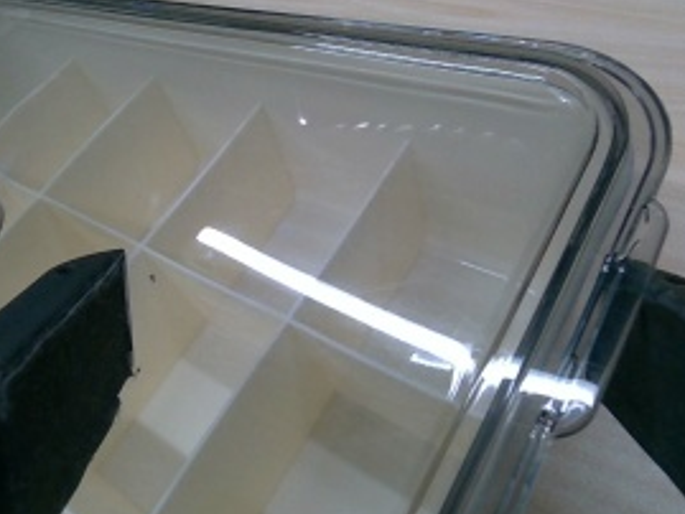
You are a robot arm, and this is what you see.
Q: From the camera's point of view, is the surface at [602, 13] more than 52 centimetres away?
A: no
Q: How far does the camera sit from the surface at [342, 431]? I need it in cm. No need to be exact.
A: 17 centimetres
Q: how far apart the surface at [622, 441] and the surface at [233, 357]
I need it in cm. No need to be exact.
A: 12 centimetres
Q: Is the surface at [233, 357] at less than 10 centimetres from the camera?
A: no
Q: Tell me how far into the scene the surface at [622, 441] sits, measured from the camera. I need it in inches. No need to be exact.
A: 6 inches
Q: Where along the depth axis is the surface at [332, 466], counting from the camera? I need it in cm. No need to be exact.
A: 17 centimetres
